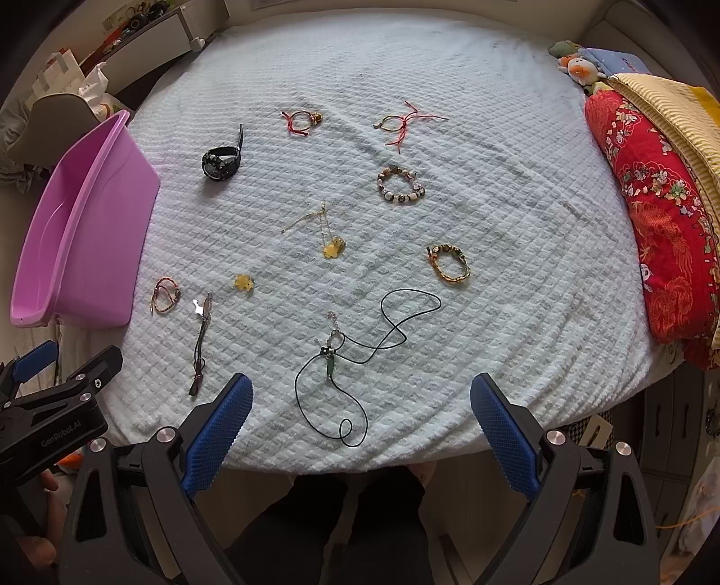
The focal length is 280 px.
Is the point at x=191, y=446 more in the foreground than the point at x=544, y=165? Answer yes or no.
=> yes
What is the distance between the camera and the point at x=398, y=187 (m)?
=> 0.381
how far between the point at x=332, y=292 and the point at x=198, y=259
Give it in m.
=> 0.216
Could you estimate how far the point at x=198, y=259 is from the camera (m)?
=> 0.361
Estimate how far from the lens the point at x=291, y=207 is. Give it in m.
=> 0.376
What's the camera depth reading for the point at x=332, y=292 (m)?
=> 0.342
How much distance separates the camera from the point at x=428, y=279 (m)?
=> 0.347
